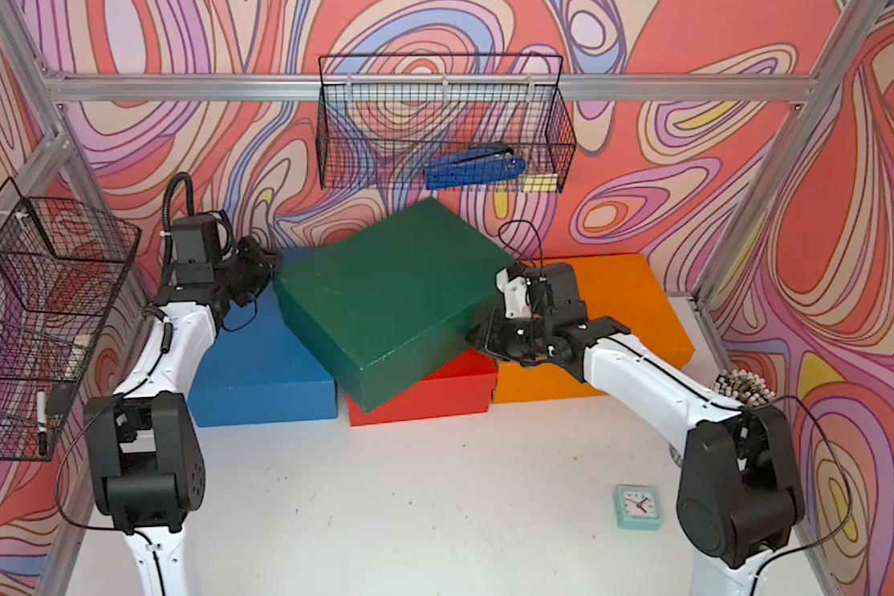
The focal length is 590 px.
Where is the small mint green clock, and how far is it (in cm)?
(638, 512), 91.1 cm
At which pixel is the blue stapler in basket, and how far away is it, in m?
(478, 166), 0.831 m
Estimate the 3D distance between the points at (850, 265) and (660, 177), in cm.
33.1
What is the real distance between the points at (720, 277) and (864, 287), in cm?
36.7
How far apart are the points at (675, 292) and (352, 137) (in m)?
0.763
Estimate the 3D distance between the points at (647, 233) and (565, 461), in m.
0.496
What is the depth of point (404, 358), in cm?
83.7
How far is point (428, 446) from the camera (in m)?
1.009
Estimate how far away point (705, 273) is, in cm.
122.7
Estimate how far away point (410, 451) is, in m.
1.010
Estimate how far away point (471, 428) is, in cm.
103.9
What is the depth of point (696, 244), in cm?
118.0
